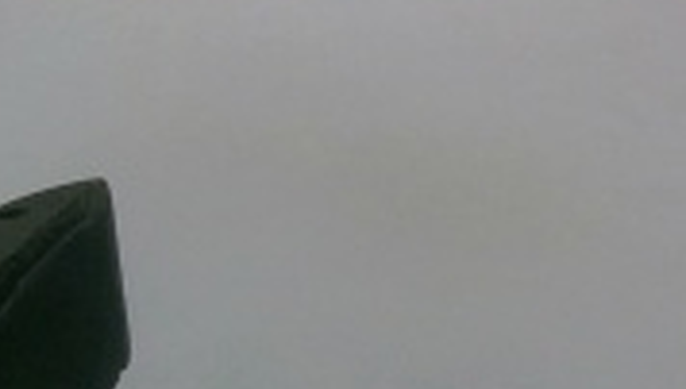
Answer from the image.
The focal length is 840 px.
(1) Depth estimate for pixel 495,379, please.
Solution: 19.0 centimeters.
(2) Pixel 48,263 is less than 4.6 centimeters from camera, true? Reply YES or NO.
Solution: NO.
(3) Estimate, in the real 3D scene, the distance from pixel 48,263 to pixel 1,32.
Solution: 28.6 centimeters.
